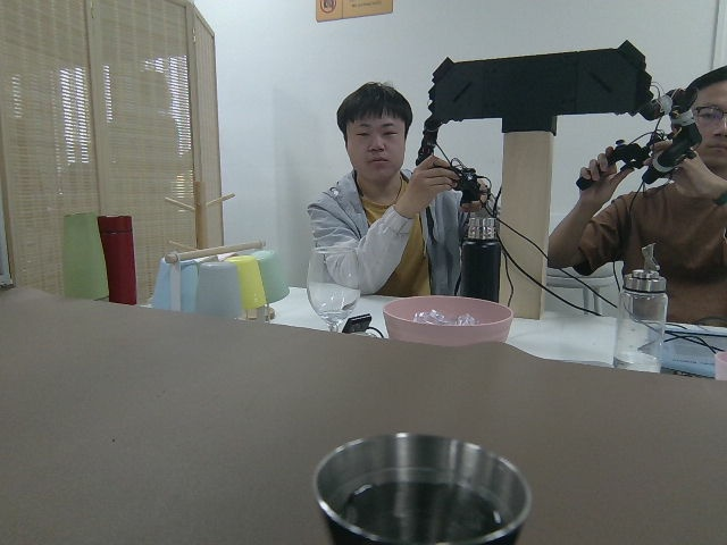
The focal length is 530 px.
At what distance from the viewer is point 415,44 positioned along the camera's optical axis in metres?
2.40

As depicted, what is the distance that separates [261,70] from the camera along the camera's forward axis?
2700mm

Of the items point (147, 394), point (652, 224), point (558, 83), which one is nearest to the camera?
point (147, 394)

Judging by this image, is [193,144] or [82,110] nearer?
[82,110]

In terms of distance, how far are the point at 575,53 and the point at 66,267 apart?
3.314ft

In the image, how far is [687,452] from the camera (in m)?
0.36

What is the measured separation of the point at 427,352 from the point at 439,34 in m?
2.15

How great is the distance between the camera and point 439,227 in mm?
1397

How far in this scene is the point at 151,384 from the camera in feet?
1.58

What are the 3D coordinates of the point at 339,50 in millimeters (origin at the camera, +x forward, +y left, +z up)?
(2538, 121, 1082)

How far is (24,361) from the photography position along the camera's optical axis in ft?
1.77

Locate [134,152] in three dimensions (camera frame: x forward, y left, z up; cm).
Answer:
(176.7, 76.8, 41.1)

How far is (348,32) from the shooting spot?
2510 millimetres

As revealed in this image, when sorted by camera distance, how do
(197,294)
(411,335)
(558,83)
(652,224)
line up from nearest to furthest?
1. (411,335)
2. (197,294)
3. (558,83)
4. (652,224)

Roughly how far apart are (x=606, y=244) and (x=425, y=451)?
146.6 cm

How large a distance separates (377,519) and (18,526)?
0.25 metres

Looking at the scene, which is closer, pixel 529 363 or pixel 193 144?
pixel 529 363

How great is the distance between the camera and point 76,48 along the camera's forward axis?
1.54 metres

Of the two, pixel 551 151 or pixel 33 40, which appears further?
pixel 33 40

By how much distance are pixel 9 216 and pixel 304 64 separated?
165.3 cm

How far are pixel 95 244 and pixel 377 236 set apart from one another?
617mm

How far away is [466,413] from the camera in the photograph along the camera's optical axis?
0.42 metres

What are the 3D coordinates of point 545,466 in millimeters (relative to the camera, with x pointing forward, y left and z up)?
(343, -118, -124)
